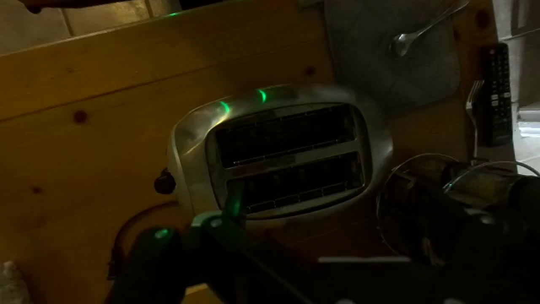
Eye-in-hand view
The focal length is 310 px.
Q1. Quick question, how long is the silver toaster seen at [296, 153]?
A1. 22.9cm.

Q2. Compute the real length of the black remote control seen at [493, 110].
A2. 16.5cm.

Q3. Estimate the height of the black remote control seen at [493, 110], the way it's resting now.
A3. 2.0cm.

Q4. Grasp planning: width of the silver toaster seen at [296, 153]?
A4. 13.9cm.

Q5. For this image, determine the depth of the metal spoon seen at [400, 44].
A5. 48.7cm.

